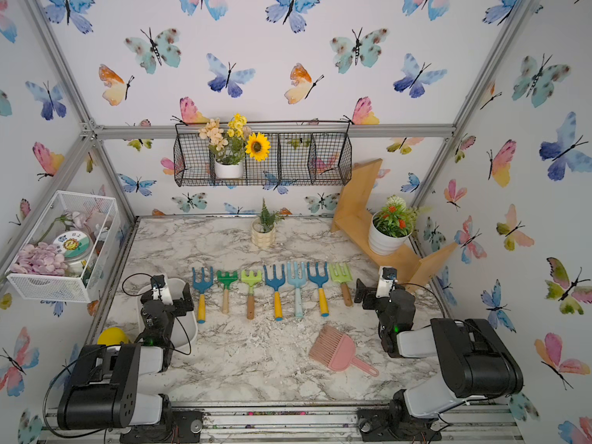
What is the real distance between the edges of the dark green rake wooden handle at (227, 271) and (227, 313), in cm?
15.3
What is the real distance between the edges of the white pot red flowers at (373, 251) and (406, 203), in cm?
18.3
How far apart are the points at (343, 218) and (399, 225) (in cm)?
26.1
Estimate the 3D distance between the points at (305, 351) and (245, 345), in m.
0.184
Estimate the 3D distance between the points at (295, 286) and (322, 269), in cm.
13.4
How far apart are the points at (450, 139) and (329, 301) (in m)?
0.666
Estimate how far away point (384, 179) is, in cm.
112.3
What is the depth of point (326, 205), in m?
1.236
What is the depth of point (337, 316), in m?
0.954
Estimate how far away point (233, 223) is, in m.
1.231
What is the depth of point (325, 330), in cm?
91.4
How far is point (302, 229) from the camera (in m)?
1.202
